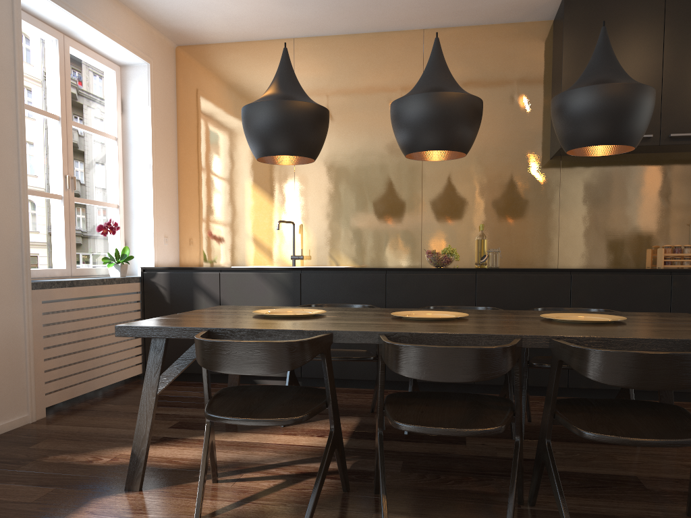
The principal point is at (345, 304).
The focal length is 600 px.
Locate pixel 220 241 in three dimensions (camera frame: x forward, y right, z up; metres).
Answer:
(5.21, -1.09, 0.55)

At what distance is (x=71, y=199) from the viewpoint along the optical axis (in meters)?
4.16

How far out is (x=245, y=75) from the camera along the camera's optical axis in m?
5.07

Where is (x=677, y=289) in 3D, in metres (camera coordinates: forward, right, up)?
(3.91, 2.18, 0.10)

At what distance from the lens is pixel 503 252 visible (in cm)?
478

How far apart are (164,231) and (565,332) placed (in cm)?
373

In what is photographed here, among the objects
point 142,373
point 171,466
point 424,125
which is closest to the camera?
point 424,125

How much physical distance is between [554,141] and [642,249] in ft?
3.55

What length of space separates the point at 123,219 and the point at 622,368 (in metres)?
4.09

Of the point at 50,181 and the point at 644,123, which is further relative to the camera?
the point at 50,181

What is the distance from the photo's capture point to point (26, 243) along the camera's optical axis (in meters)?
3.40

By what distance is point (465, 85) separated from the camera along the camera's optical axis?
15.6 ft

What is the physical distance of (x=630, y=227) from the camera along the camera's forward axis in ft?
15.1

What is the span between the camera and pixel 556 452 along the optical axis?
2.94 meters

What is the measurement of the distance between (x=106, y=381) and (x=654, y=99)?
3.70m

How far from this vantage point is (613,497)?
2378 millimetres

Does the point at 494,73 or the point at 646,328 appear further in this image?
the point at 494,73

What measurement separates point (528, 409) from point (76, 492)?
2.33 metres

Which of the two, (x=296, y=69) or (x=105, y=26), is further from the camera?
(x=296, y=69)

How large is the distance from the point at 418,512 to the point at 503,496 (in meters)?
0.38

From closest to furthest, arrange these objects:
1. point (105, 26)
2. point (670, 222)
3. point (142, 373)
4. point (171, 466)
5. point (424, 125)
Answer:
point (424, 125) < point (171, 466) < point (105, 26) < point (670, 222) < point (142, 373)

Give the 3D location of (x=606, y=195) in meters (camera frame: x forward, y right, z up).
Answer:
(4.61, 2.02, 0.83)

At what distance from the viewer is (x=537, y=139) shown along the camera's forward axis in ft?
15.3
